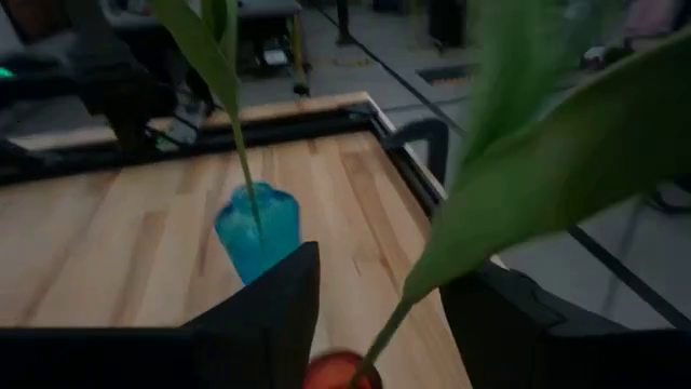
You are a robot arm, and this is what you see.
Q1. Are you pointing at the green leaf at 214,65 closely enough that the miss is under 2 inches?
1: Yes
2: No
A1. 2

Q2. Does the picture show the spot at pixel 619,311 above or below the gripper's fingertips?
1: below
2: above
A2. 1

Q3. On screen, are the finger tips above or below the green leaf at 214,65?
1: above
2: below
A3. 2

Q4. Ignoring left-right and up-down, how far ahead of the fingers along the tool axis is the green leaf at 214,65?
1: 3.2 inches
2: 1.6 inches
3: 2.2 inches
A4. 1

